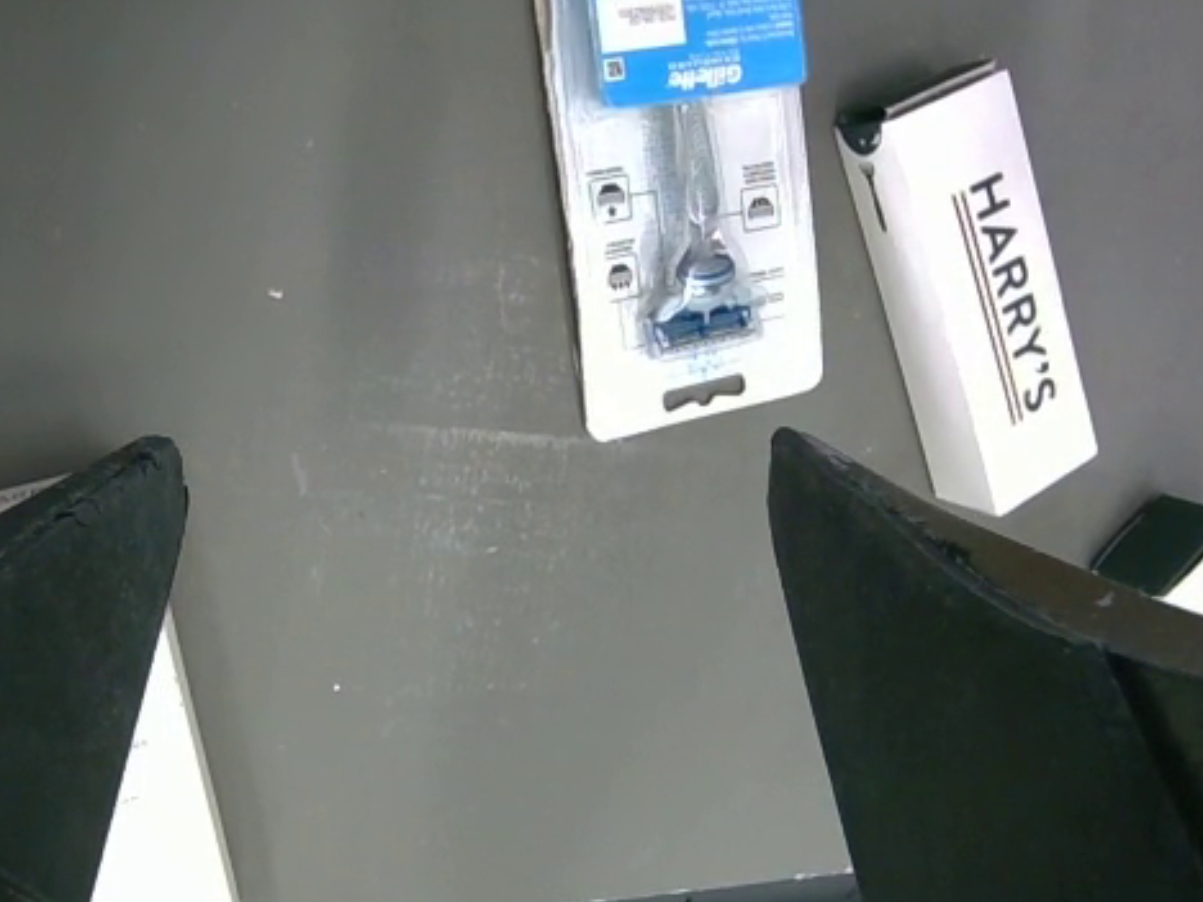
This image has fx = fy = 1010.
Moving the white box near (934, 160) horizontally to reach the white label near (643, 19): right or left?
left
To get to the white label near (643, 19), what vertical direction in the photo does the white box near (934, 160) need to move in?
up
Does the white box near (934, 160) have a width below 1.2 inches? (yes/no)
No.
